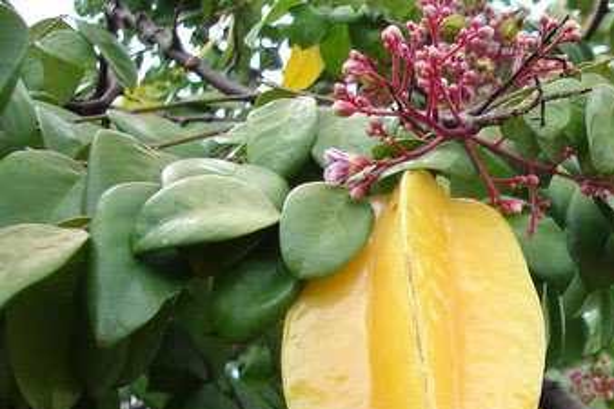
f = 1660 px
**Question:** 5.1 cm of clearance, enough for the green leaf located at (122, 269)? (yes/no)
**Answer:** yes

